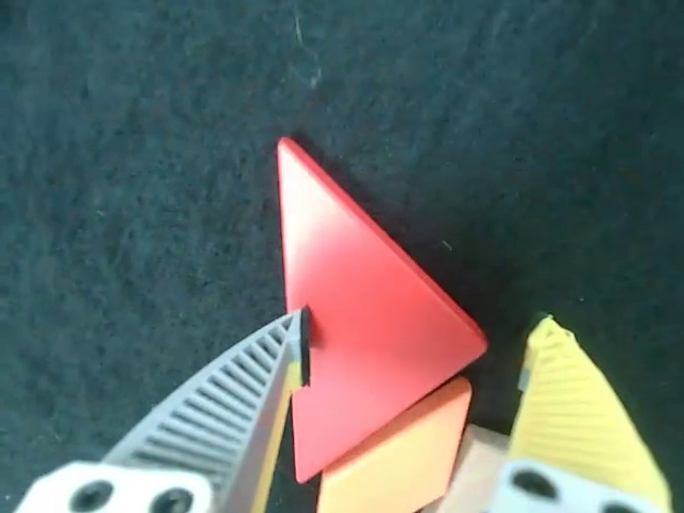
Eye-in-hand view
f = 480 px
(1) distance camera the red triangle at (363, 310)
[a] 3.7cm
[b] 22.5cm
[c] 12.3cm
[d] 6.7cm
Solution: c
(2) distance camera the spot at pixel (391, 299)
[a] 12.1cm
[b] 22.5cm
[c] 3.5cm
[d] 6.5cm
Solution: a
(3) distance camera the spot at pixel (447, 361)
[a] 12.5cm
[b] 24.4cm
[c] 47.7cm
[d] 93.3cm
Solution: a
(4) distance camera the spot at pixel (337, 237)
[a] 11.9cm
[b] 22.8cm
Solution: a
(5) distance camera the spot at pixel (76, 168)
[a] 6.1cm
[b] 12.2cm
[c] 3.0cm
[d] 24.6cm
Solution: b
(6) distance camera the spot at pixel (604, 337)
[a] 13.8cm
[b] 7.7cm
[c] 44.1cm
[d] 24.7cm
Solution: a
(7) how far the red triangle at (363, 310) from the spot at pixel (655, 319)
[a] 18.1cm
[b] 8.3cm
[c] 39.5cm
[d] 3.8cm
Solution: b
